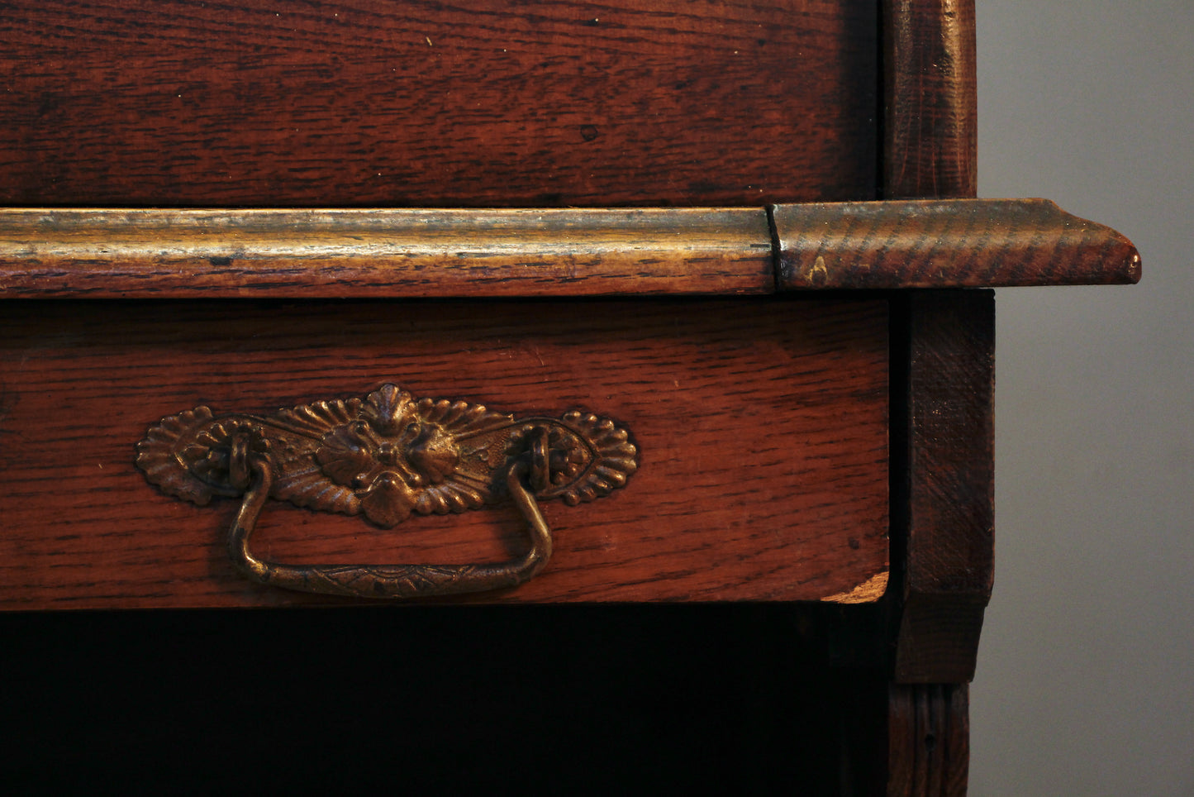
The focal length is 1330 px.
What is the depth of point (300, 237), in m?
0.317
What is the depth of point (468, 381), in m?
0.335
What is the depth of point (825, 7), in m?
0.336
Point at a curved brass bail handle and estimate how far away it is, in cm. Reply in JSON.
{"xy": [386, 574], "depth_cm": 33.3}
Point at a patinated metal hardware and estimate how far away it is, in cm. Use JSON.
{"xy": [388, 478], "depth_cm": 33.5}
